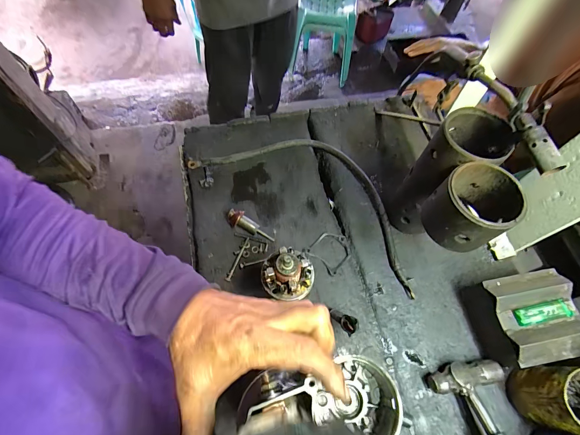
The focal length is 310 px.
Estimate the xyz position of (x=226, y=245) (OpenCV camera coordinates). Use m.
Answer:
(-0.117, 0.052, 0.567)

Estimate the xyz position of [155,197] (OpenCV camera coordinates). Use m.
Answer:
(-0.666, -0.097, 1.525)

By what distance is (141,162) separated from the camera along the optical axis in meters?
1.67

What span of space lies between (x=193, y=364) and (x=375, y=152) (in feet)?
1.88

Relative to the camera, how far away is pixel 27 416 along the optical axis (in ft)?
0.62

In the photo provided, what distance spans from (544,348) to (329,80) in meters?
2.29

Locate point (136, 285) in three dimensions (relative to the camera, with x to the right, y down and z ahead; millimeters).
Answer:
(-138, 61, 277)

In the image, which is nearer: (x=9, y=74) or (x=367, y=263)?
(x=367, y=263)

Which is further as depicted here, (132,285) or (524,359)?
(524,359)

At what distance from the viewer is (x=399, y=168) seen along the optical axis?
64.4 centimetres

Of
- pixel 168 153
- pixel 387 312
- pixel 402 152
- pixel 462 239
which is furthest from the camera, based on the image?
pixel 168 153

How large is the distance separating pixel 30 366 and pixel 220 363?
119 millimetres

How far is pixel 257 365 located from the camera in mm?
226

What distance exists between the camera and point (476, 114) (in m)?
0.42

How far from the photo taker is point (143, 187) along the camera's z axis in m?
1.54

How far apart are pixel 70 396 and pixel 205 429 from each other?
3.97 inches

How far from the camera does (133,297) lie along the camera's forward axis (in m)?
0.27

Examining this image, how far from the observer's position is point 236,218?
571 mm

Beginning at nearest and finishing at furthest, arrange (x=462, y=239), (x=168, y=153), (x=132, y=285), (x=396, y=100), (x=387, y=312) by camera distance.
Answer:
(x=132, y=285) < (x=462, y=239) < (x=387, y=312) < (x=396, y=100) < (x=168, y=153)

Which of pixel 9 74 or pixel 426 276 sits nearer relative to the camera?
pixel 426 276

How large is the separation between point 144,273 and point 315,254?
0.33 meters

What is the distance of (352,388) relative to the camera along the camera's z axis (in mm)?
315

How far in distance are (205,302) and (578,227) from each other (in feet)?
3.39
